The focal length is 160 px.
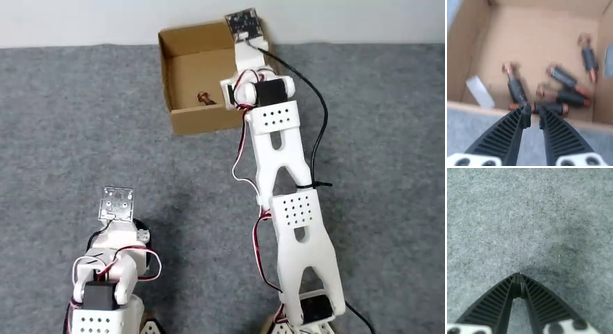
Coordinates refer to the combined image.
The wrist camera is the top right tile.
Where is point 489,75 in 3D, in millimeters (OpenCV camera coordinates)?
(-57, -11, 227)

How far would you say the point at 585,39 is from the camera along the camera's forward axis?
23.9 centimetres

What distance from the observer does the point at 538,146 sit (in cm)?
20.1

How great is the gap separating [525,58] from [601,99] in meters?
0.121

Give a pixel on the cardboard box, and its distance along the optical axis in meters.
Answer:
[451,69], 0.191 meters

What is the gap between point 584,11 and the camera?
9.52 inches

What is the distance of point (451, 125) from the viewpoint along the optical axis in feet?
0.697

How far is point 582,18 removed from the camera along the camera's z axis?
0.817 feet

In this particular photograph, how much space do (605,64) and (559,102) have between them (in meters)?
0.081

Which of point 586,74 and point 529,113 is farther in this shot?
point 586,74

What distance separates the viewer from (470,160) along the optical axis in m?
0.075

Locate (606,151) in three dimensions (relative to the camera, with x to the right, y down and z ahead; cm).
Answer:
(10.0, 9.0, 19.6)

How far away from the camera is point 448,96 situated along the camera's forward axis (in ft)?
0.630

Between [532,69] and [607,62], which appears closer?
[607,62]

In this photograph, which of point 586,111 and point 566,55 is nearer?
point 586,111

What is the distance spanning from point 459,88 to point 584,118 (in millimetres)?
169

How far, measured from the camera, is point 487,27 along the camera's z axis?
248mm

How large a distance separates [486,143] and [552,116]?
0.050 meters
